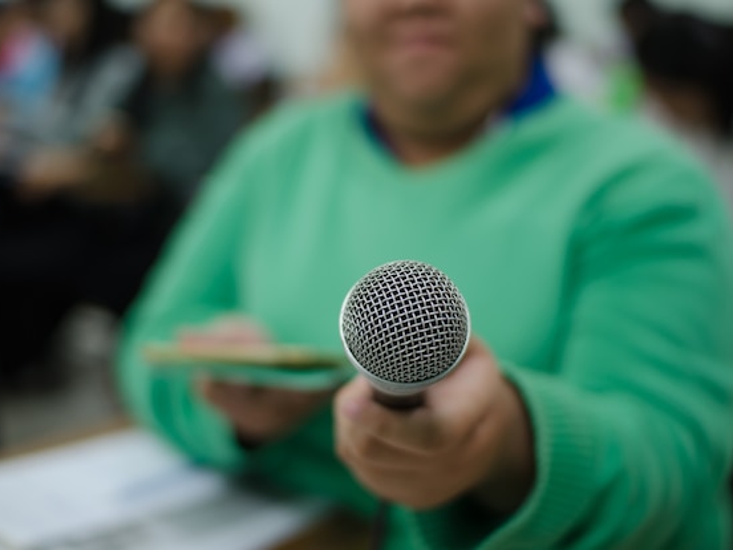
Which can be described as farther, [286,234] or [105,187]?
[105,187]

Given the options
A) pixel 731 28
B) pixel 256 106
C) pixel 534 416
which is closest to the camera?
pixel 534 416

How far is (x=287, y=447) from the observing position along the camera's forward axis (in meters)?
0.77

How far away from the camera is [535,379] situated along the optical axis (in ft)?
1.60

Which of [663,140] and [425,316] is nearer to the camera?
[425,316]

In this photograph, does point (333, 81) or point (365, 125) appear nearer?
point (365, 125)

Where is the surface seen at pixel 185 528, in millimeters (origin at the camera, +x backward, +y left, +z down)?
(-706, 144, 200)

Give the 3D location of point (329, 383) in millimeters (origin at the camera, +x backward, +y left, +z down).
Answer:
(-617, 25, 75)

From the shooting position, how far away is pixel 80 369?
297 cm

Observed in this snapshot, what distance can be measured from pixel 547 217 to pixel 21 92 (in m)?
3.44

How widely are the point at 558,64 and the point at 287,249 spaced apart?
6.63 ft

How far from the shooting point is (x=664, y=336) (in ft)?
1.91

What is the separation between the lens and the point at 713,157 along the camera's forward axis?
1817 millimetres

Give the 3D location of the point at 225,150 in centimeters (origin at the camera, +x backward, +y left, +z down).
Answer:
(-278, 44, -39)

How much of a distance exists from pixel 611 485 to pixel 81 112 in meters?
2.76

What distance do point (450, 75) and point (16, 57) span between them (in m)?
4.13

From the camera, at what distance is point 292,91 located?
177 inches

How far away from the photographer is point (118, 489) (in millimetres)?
776

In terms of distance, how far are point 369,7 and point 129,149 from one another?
2.11 metres

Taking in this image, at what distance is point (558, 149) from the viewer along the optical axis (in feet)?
2.25

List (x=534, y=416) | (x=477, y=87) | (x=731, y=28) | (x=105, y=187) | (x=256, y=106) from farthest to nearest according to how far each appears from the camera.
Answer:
(x=256, y=106), (x=105, y=187), (x=731, y=28), (x=477, y=87), (x=534, y=416)

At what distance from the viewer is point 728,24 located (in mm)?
2087

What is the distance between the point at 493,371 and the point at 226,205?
1.67 ft
